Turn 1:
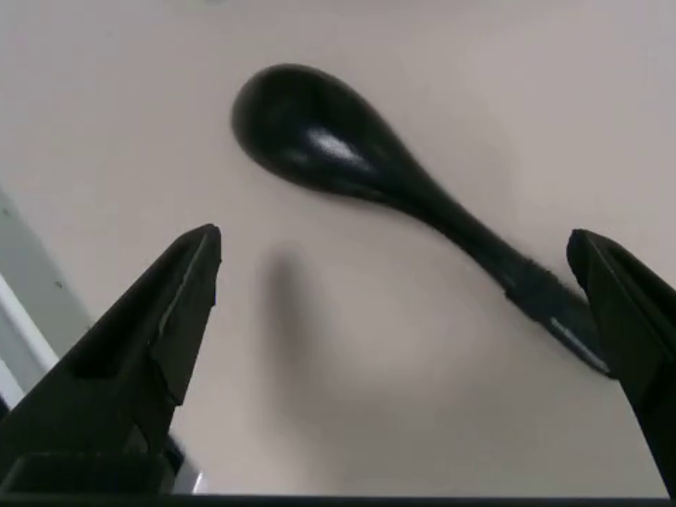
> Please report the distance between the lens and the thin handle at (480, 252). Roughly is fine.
about 16 centimetres
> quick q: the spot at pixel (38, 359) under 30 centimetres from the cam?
nope
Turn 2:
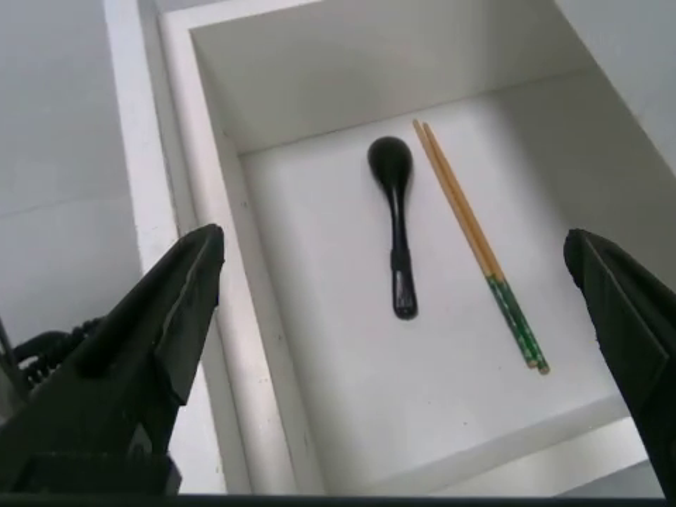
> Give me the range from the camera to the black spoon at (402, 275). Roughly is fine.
about 36 centimetres
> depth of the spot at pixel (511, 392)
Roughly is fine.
about 32 centimetres
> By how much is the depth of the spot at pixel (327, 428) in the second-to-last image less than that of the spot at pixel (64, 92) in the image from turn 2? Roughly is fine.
81 centimetres
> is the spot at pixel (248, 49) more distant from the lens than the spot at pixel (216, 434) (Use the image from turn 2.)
yep
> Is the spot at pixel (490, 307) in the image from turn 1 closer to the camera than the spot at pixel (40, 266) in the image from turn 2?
yep
